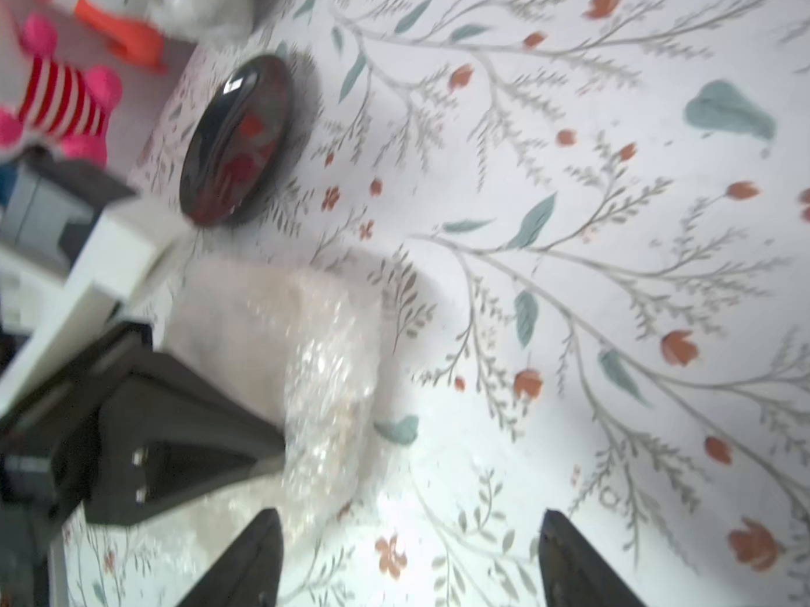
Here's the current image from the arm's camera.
Is the bubble wrap near (276, 332) left or right of the gripper, and by how much in inches? Tell me briefly.
2.8 inches left, more or less.

fingertips to the bubble wrap near (276, 332), forward component along the gripper's pointing direction only in inches? Tell me briefly.
4.5 inches or so.

